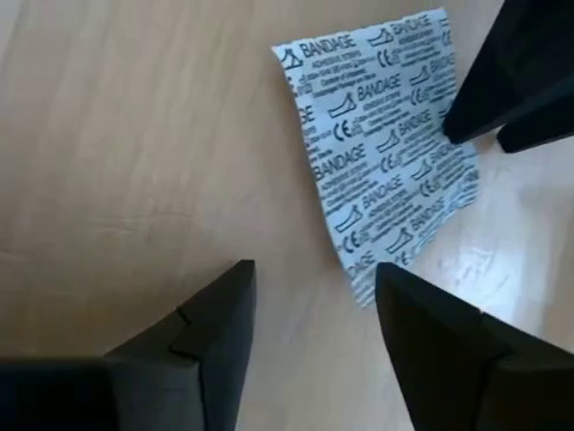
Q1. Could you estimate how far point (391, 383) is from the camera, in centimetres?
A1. 14.9 cm

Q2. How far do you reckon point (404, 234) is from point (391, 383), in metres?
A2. 0.058 m

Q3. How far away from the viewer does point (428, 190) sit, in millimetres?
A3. 149 mm

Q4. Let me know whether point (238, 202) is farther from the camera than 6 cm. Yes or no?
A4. yes

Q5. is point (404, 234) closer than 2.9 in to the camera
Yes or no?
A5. no

